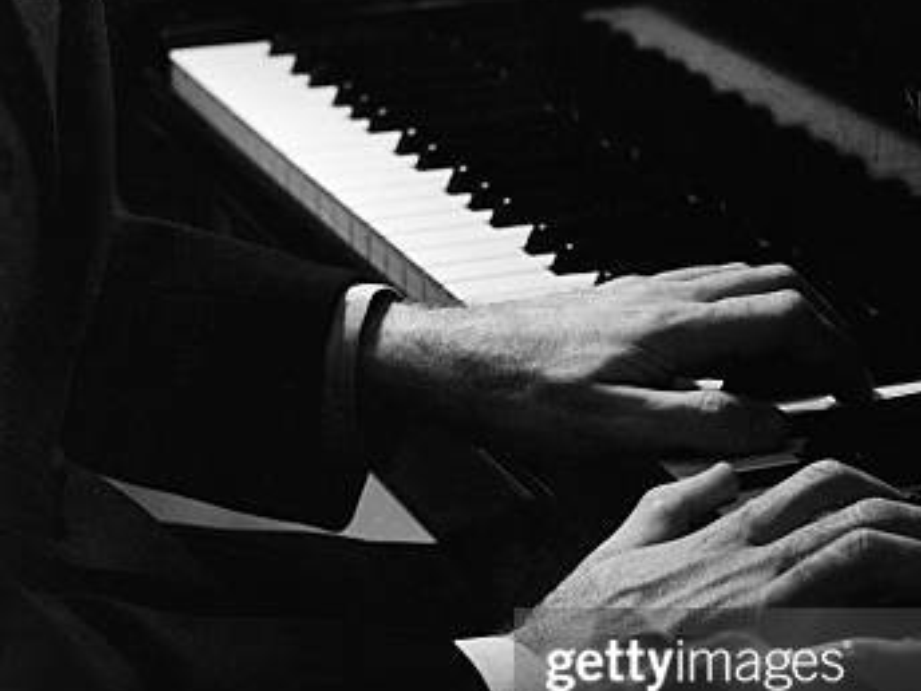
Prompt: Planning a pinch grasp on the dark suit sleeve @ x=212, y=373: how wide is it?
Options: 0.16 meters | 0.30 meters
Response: 0.16 meters

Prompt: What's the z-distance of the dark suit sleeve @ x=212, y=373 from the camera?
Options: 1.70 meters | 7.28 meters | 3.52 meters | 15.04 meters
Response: 1.70 meters

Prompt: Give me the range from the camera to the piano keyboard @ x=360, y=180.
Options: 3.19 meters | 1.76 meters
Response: 1.76 meters

